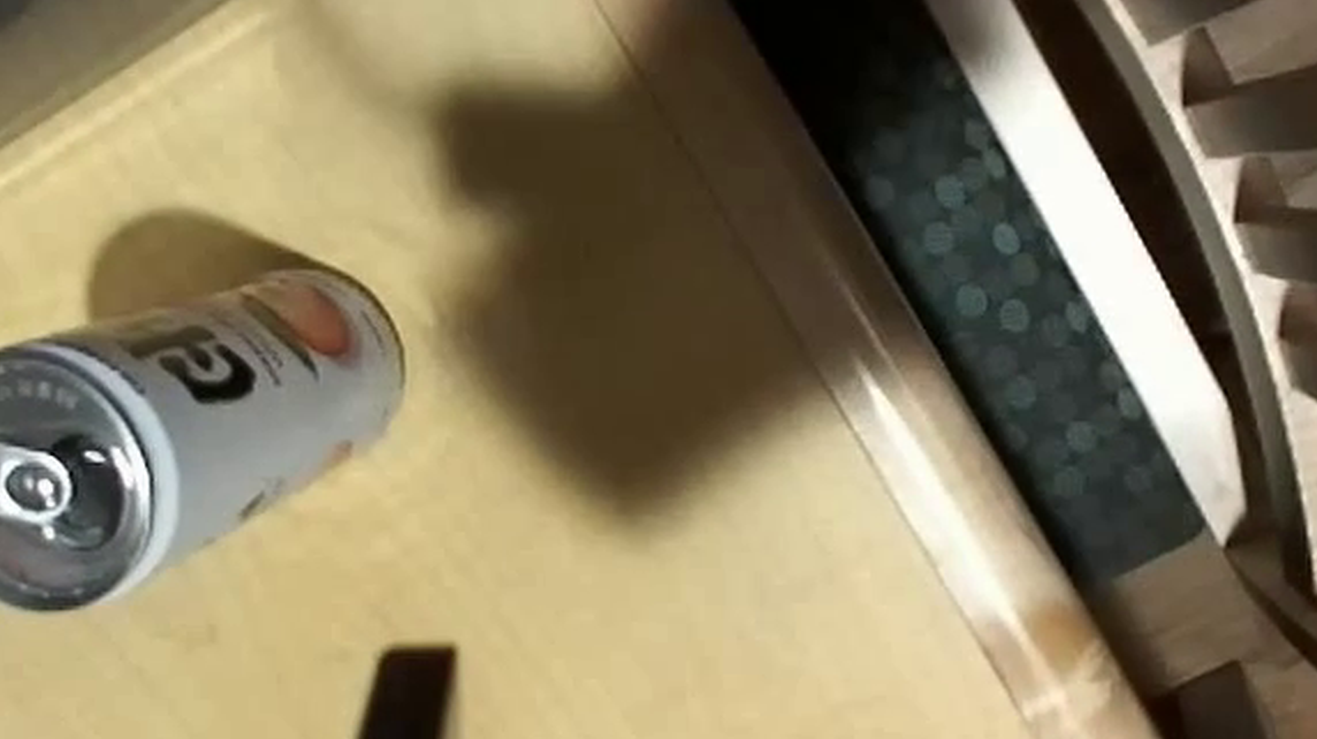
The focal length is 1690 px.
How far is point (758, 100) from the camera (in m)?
0.439
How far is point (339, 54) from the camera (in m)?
0.456
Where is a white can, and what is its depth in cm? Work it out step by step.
Pixel: (113, 433)
Opposite edges: (131, 319), (196, 548)
Span in the image = sqrt((196 - 131)^2 + (548 - 319)^2) = 238 px
Physical span: about 5.0 cm
Depth = focal length * physical span / span in the image = 1690 * 5.0 / 238 = 35.5 cm
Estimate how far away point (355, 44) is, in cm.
45.4
